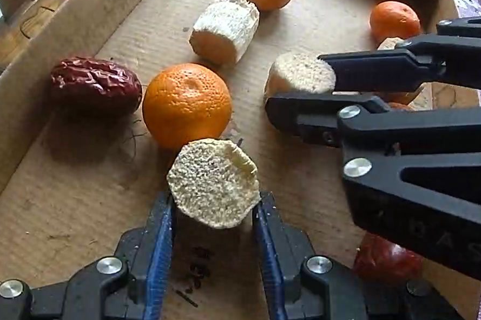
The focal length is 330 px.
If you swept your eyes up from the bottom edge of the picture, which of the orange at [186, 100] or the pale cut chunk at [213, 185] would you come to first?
The pale cut chunk
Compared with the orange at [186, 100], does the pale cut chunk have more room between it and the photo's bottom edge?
No
